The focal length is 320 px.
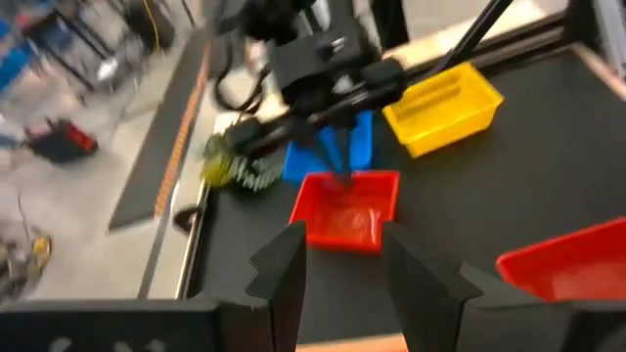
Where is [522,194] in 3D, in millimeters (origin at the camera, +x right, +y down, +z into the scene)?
(277, 20, 420)

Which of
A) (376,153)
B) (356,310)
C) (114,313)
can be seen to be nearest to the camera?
(114,313)

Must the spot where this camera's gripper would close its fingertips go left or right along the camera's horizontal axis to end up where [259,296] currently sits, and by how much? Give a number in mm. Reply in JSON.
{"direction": "left", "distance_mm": 20}

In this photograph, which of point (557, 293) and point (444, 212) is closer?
point (557, 293)

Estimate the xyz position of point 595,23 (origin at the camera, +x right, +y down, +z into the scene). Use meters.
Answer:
(0.441, -0.245, 0.496)

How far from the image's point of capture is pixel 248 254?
0.541m

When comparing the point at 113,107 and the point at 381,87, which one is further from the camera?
the point at 113,107

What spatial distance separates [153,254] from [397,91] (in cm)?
193.5

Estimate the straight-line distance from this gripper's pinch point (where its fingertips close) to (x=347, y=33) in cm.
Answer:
22.3

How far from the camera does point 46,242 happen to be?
7.783ft

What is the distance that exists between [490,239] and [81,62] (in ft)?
15.395

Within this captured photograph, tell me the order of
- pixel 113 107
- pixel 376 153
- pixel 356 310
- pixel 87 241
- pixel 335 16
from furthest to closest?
pixel 113 107 → pixel 87 241 → pixel 376 153 → pixel 356 310 → pixel 335 16

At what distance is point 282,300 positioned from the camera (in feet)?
0.213

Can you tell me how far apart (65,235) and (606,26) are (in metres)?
3.057

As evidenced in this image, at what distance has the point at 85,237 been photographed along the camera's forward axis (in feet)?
7.365

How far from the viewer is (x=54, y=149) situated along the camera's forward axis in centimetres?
280.3

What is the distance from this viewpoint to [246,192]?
63.4 cm

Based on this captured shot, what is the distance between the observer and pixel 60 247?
2.290 meters

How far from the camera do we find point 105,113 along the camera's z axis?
3366 mm

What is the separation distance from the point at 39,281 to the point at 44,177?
134.3 cm

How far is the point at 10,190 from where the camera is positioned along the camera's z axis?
10.173 feet

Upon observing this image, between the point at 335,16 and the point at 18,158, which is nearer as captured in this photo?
the point at 335,16

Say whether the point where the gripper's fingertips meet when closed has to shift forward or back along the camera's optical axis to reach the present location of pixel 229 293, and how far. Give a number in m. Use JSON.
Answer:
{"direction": "back", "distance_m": 0.050}

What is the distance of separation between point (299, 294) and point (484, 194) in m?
0.427

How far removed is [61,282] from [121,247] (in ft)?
1.653

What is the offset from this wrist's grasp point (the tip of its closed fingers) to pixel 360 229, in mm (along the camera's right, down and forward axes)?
(58, 58, 374)

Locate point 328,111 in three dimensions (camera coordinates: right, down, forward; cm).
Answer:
(1.2, -6.3, 30.0)
